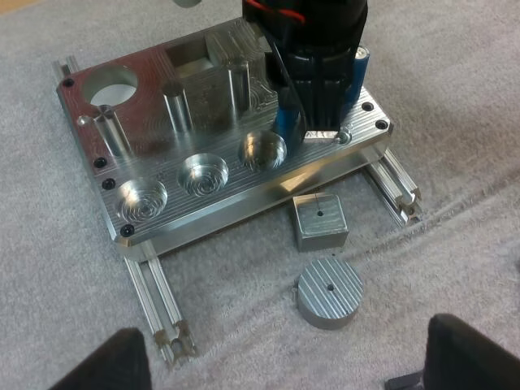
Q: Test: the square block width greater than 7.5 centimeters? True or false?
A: False
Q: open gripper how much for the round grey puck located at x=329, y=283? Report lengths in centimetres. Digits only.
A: 4.8
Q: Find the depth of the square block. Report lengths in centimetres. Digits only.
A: 40.4
